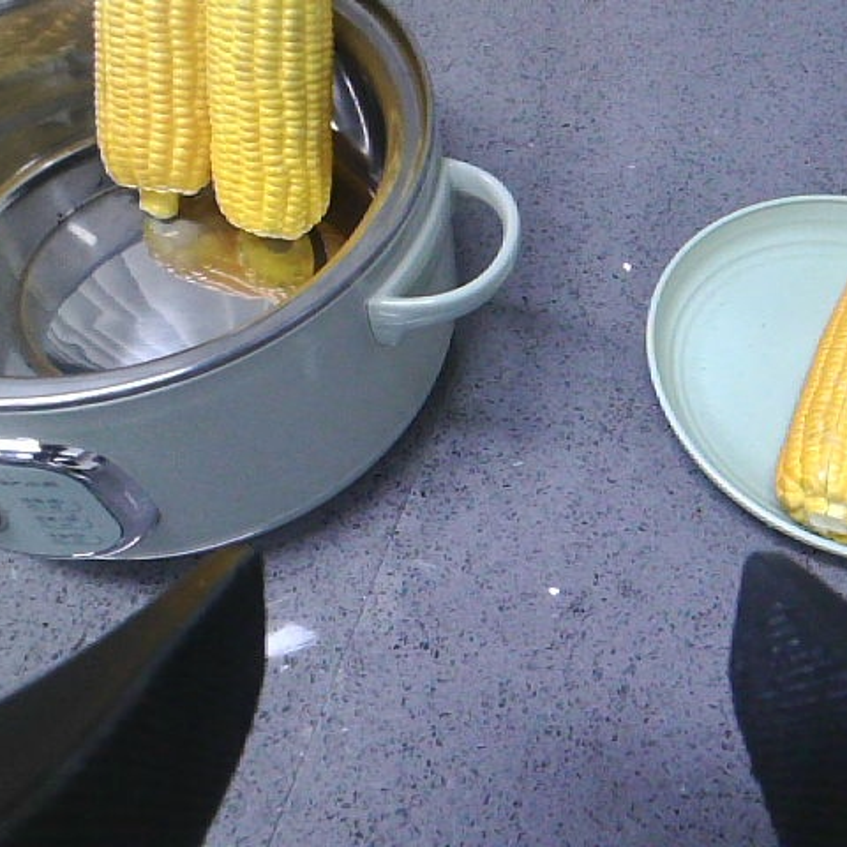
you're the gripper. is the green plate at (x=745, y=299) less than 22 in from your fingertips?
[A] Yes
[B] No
A
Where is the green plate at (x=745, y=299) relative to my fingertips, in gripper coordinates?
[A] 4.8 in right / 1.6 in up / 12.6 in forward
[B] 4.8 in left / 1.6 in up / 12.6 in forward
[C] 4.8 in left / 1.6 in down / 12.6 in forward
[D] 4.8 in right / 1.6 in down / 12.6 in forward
D
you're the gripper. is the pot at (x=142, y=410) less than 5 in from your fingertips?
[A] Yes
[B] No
B
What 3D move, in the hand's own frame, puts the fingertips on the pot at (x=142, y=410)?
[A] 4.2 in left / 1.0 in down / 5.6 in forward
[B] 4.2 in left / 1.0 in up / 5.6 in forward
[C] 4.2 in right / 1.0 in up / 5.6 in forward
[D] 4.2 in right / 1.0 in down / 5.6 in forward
A
